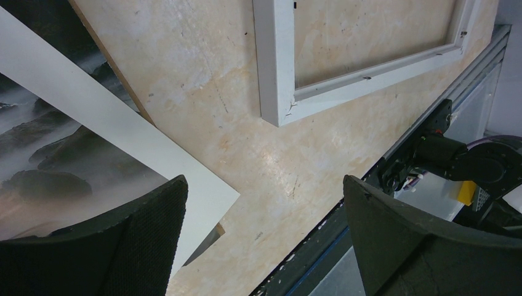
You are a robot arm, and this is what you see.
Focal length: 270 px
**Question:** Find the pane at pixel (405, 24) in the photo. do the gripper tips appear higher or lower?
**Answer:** Lower

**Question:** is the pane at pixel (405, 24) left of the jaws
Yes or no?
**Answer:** No

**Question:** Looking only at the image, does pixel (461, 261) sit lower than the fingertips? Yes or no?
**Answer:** Yes

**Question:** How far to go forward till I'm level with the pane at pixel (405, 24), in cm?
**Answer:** Approx. 23.4 centimetres

